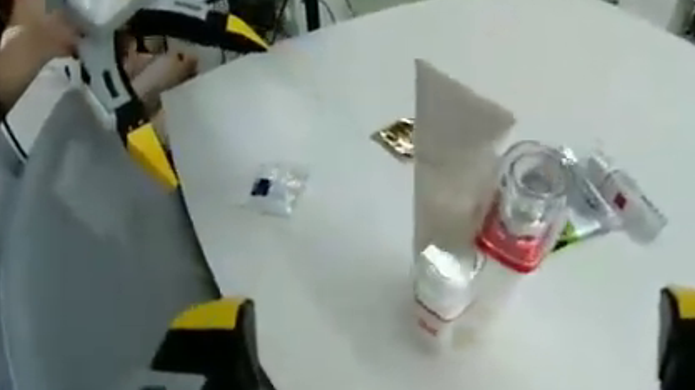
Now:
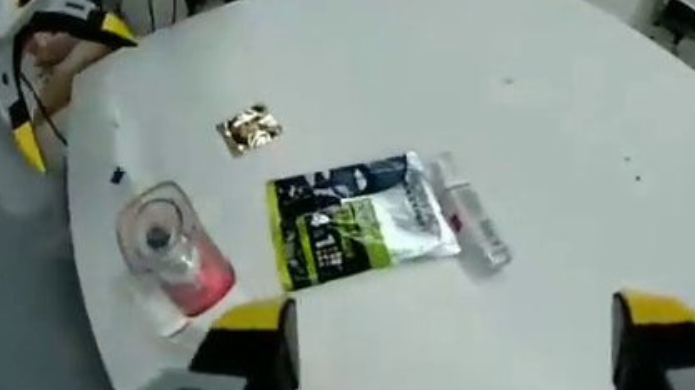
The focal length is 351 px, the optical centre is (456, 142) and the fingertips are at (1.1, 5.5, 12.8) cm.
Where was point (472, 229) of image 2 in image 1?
[637, 202]
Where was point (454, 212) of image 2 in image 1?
[617, 192]
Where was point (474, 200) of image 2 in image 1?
[629, 181]
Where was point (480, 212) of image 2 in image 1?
[637, 190]
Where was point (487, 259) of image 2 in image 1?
[648, 227]
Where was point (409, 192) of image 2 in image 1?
[574, 181]
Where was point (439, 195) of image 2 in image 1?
[599, 182]
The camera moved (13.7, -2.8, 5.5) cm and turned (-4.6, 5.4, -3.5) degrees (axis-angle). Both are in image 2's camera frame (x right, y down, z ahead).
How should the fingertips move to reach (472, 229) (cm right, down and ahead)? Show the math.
In image 1: (637, 202)
Lens distortion: too large to triangulate
Depth ≈ 28.8 cm
Right of the camera ≈ 1.4 cm
Down from the camera ≈ 7.3 cm
Offset = (right, down, depth) − fingertips = (1.4, 7.3, 28.8) − (1.1, 5.5, 12.8) = (0.3, 1.8, 16.0) cm
Between the fingers? no
